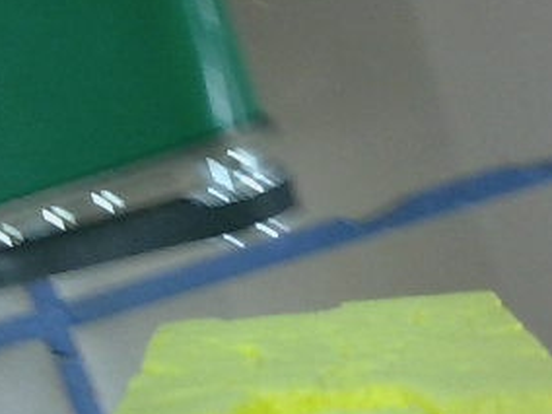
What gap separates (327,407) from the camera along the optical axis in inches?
4.33

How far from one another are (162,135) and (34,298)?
11.7 centimetres

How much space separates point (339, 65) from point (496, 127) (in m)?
0.053

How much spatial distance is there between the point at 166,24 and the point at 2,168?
54 millimetres

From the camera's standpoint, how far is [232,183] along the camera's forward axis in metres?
0.223

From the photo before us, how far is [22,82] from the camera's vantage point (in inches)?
8.56

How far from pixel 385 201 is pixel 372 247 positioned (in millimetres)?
16

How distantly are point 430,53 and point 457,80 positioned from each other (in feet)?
0.039

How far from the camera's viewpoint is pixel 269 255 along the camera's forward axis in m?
0.296

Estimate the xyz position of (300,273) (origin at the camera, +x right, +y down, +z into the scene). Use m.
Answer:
(0.008, 0.022, 0.296)

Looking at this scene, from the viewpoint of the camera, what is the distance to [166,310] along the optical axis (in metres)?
0.304

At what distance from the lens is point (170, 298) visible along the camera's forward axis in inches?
11.92

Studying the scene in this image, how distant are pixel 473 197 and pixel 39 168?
5.40 inches

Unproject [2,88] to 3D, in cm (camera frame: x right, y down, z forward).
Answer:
(-6.7, -2.9, 21.8)

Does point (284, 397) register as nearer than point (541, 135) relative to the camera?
Yes

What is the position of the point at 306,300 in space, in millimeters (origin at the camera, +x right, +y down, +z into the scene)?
(10, 31, 298)

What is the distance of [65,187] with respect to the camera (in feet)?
0.729

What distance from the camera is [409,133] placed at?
283mm

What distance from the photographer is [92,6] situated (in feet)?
0.696
